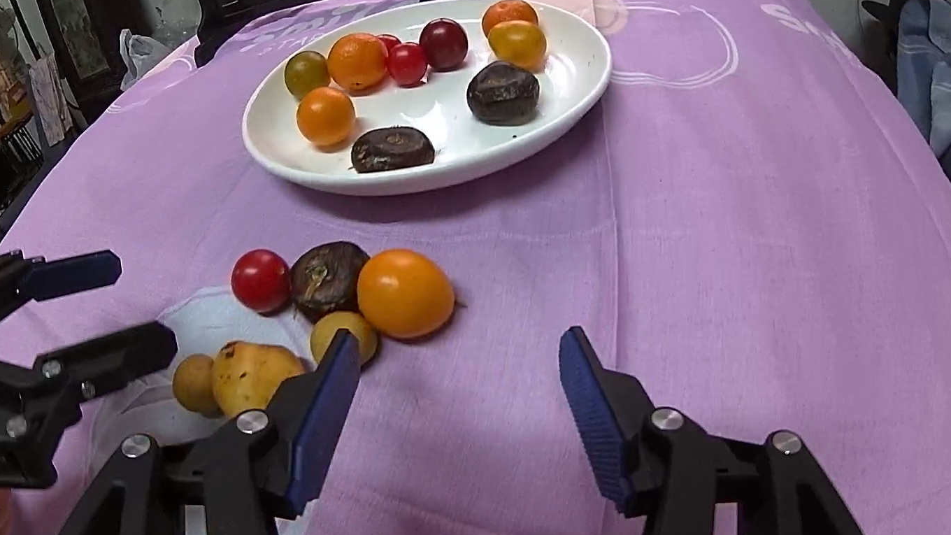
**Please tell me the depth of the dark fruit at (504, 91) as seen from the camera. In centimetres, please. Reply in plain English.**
It's 23.9 centimeters away.

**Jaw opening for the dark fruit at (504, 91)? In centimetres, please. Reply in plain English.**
I'd estimate 4.2 centimeters.

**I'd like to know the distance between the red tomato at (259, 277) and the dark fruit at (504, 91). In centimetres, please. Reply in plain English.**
It's about 16.5 centimeters.

